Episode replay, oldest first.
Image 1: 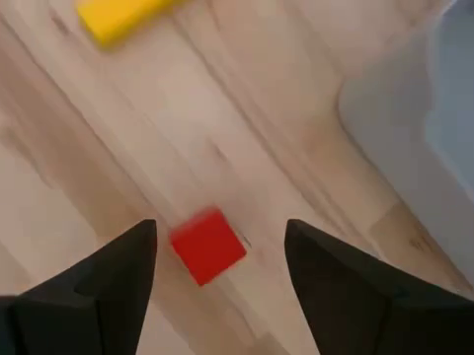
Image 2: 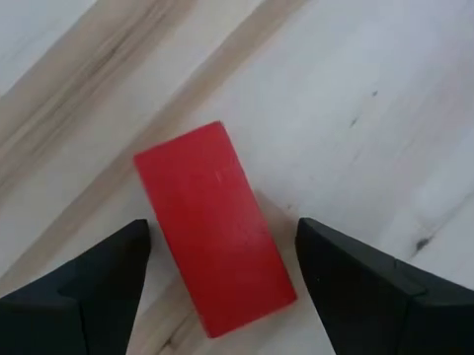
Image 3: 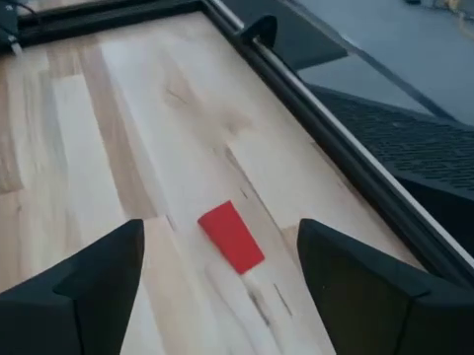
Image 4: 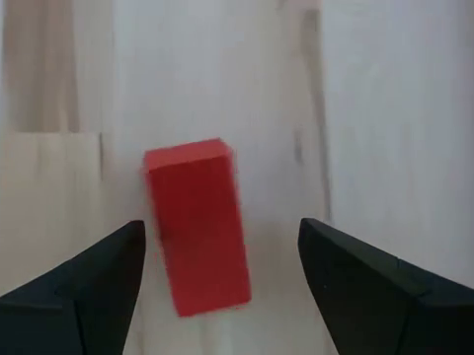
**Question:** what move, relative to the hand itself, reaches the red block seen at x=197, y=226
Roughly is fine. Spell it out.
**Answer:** one centimetre to the left, one centimetre up and one centimetre back

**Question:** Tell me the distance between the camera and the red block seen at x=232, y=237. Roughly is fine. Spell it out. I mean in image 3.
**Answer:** twenty-eight centimetres

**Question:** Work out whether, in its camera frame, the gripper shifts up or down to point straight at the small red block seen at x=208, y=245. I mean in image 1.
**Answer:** down

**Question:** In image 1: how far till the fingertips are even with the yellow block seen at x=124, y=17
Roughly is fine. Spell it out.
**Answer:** ten centimetres

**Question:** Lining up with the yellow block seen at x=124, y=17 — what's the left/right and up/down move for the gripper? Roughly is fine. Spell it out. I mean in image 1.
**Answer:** five centimetres to the left and eight centimetres up

